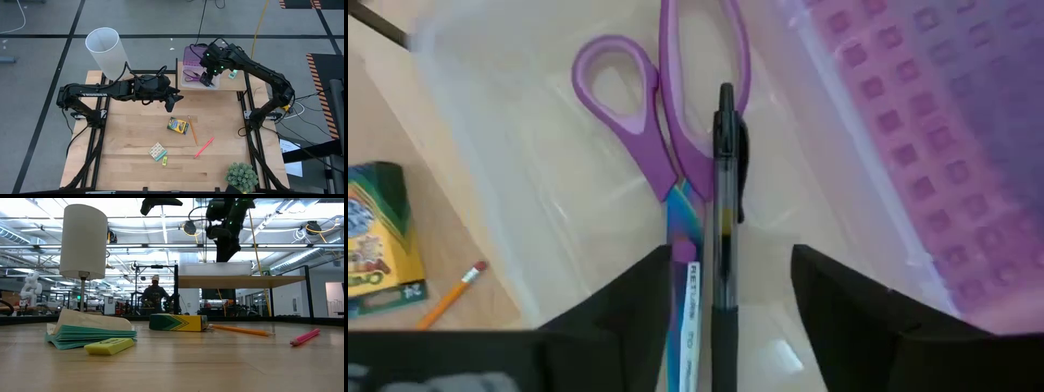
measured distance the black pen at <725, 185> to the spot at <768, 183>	2.1 centimetres
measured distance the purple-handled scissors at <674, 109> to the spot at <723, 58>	3.0 centimetres
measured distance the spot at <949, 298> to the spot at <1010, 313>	2.3 centimetres
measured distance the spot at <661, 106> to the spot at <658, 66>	1.7 centimetres
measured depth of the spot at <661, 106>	14.6 centimetres
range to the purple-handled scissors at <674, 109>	14.2 centimetres
